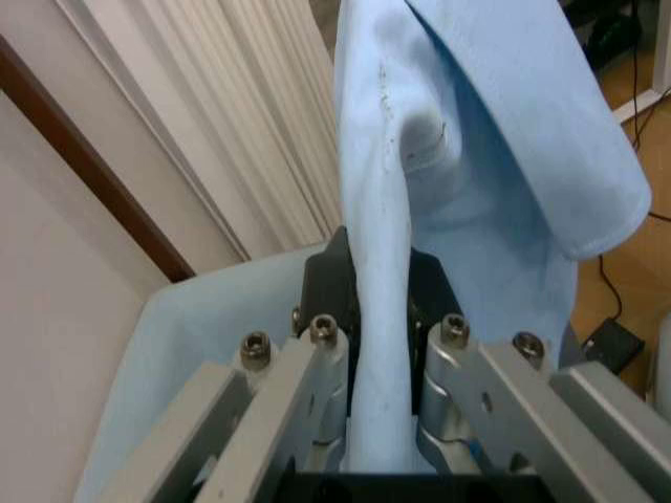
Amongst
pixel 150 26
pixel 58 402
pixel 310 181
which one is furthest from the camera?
pixel 310 181

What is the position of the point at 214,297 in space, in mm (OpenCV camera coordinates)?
(-237, 64, 681)

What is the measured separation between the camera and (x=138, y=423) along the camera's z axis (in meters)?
0.523

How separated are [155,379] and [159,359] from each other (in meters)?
0.033

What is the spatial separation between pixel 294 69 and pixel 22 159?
688 mm

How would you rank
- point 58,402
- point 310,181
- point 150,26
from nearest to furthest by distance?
point 58,402
point 150,26
point 310,181

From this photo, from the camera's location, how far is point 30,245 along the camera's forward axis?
0.552 meters

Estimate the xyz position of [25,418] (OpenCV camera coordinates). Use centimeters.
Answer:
(-41.6, 16.7, 45.6)

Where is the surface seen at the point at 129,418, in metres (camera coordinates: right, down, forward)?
(-0.319, 0.194, 0.529)

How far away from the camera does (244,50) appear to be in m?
0.963

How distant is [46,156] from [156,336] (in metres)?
0.340

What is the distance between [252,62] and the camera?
0.982 metres

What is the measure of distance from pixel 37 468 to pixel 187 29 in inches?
30.60

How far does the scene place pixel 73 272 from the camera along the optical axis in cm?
60.6

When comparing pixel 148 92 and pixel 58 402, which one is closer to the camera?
pixel 58 402

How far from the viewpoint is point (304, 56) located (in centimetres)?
104.0

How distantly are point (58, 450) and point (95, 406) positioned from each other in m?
0.079

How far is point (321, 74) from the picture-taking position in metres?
1.089

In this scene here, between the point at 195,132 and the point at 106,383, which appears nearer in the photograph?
the point at 106,383

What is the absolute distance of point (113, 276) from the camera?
68.7 cm

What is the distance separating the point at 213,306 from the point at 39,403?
0.281 metres

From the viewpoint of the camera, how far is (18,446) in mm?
437

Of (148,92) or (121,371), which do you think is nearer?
(121,371)
